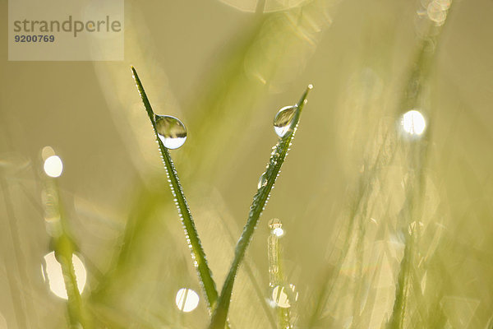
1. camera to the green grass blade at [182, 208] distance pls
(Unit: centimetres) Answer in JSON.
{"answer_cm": 4.4}
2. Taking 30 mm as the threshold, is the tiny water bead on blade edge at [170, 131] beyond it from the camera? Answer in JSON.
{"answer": true}
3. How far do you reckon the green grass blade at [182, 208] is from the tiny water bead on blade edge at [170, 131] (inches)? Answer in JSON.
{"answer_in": 0.6}
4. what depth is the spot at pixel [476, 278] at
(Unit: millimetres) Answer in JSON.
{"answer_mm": 58}
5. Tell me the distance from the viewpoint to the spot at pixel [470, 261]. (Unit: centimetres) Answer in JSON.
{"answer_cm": 5.8}
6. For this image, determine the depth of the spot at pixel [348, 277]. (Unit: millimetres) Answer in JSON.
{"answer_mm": 56}
